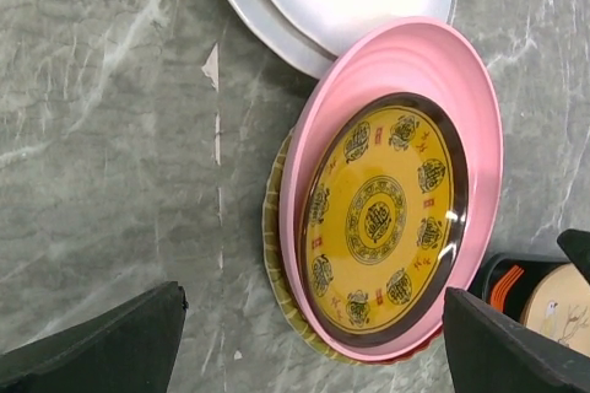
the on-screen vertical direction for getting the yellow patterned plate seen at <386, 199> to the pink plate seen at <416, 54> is up
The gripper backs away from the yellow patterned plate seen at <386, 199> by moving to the left.
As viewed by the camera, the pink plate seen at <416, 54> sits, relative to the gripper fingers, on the right.
